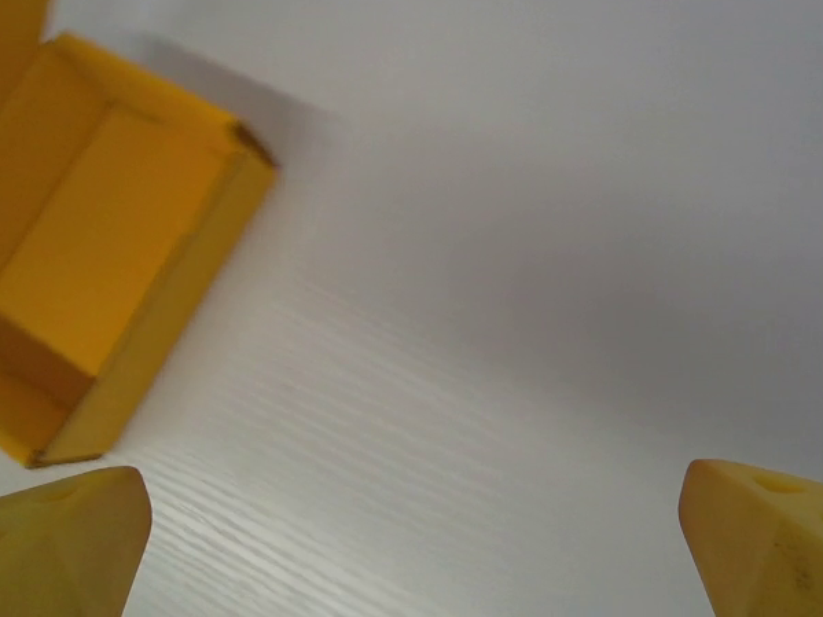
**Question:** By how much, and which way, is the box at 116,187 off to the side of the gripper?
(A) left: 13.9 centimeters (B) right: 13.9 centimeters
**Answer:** A

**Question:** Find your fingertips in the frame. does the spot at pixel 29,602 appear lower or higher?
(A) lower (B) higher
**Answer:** A

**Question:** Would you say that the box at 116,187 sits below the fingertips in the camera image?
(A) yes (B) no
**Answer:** B

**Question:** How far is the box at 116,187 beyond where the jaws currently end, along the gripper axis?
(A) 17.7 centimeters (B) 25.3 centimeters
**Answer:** A

